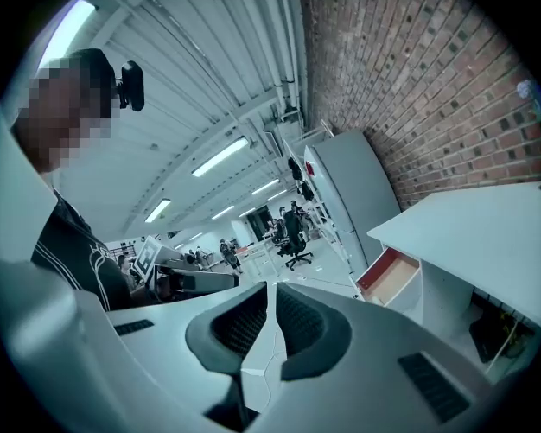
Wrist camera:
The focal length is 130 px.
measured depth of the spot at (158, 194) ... 262.0cm
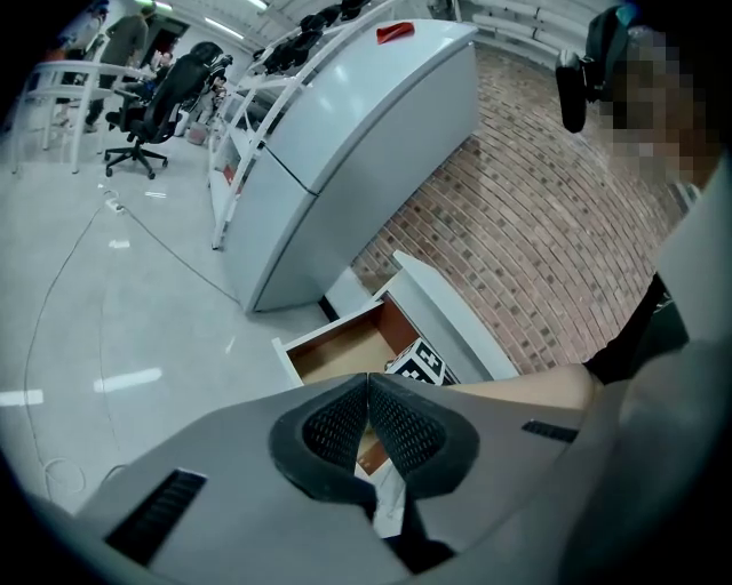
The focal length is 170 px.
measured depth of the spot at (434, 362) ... 23.4cm
